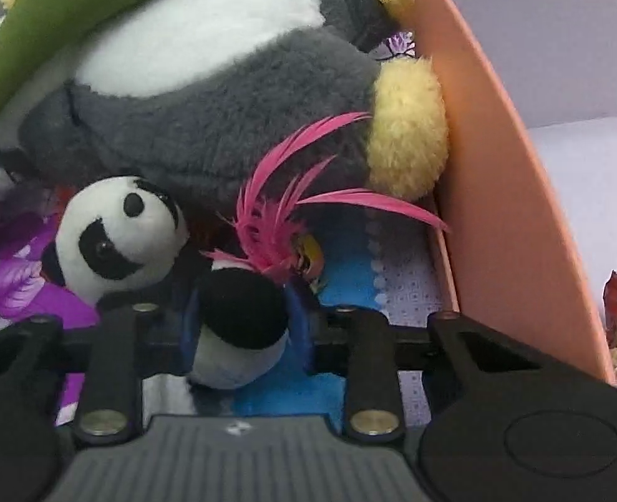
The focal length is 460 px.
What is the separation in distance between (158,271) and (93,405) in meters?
0.109

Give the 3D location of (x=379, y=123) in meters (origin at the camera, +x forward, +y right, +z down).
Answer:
(0.160, 0.026, -0.045)

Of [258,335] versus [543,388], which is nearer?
[543,388]

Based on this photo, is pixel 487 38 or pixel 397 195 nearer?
pixel 397 195

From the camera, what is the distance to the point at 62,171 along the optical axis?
21.1 centimetres

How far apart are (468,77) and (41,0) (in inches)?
7.61

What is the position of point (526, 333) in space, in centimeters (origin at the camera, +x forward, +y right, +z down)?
(11.4, 5.9, 2.4)

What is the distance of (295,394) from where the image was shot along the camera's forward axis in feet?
0.653

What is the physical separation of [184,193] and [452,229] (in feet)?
0.353

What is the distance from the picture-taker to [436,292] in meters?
0.214

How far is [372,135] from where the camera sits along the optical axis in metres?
0.162

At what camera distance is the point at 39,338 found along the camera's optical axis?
0.253 feet

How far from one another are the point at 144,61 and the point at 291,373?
0.500 ft

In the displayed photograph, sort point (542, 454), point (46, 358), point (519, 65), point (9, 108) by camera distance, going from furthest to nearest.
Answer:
point (519, 65)
point (9, 108)
point (46, 358)
point (542, 454)

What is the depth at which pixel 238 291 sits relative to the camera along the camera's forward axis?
142mm

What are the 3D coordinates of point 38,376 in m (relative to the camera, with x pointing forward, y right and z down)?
(0.068, -0.045, 0.023)

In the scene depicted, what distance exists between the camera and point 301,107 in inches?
6.27

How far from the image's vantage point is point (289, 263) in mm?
179

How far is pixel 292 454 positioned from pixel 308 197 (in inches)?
4.76

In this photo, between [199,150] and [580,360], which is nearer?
[580,360]

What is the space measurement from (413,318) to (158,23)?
0.178m

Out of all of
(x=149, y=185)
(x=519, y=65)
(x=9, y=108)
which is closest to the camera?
(x=149, y=185)

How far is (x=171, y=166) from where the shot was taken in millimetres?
173
